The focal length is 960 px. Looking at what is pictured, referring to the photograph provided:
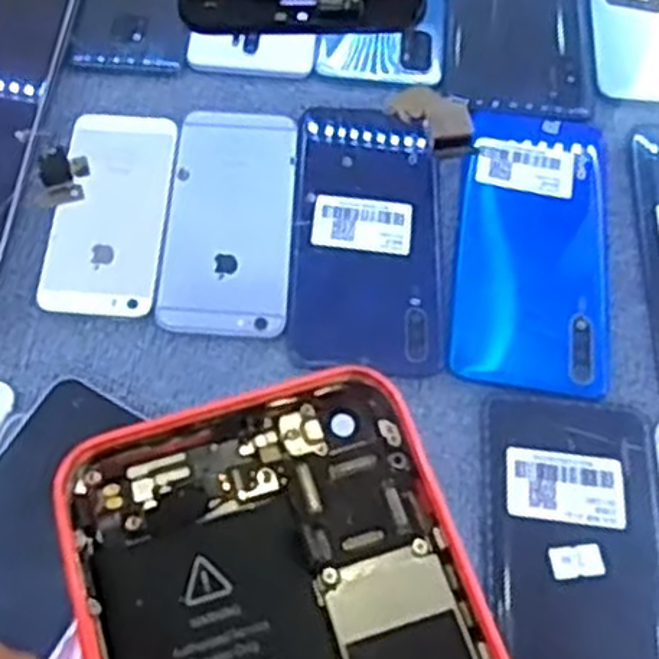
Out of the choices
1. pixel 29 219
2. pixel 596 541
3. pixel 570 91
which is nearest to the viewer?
pixel 596 541

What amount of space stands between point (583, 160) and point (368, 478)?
0.399 metres

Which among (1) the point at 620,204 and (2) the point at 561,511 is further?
(1) the point at 620,204

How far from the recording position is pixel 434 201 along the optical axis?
1.674 feet

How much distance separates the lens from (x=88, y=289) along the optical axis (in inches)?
18.72

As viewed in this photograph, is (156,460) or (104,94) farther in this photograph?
(104,94)

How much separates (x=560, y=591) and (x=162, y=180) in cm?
27.5

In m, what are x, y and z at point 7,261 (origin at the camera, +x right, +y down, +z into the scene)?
(-0.165, -0.034, 0.478)

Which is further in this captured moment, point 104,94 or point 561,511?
point 104,94

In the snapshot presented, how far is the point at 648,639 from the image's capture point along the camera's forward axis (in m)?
0.425

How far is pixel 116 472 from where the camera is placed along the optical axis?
0.537ft

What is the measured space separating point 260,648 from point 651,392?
1.211ft

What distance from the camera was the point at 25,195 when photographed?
19.27 inches

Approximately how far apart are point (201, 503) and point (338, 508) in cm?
2.3

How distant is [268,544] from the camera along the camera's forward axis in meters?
0.158

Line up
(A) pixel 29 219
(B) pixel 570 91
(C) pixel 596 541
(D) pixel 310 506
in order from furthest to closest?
(B) pixel 570 91 > (A) pixel 29 219 > (C) pixel 596 541 > (D) pixel 310 506

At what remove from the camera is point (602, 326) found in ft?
1.587

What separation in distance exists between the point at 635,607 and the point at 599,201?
0.661 feet

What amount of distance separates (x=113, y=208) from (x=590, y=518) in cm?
27.3

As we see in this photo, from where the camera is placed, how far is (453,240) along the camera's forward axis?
0.503m

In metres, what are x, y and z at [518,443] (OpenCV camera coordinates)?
(0.085, 0.050, 0.460)

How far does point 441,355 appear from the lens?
475 millimetres

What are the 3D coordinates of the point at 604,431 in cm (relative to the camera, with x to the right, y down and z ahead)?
(12.5, 4.5, 46.4)
